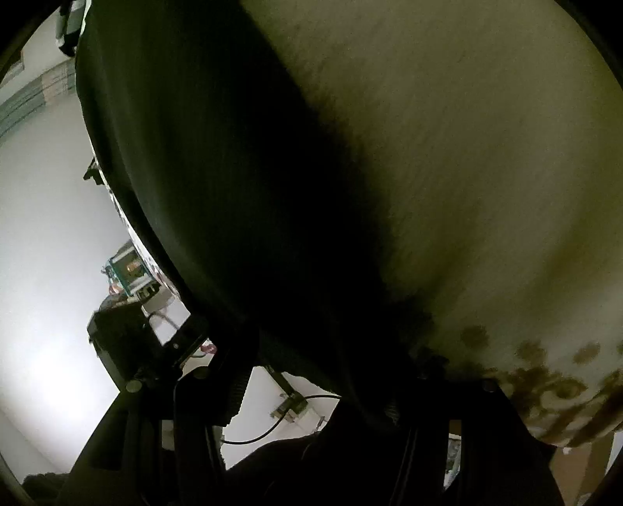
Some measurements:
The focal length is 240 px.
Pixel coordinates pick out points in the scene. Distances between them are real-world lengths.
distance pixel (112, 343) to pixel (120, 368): 0.02 m
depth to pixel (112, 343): 0.15 m
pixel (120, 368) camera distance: 0.15 m
